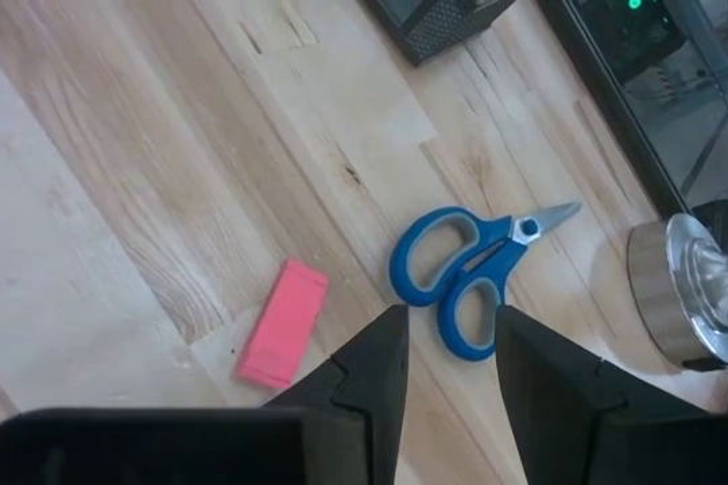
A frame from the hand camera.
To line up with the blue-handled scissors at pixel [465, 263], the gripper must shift right.
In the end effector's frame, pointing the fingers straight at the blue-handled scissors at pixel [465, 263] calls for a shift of 0.018 m to the right and 0.033 m down.
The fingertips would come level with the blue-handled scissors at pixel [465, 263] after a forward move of 0.114 m.
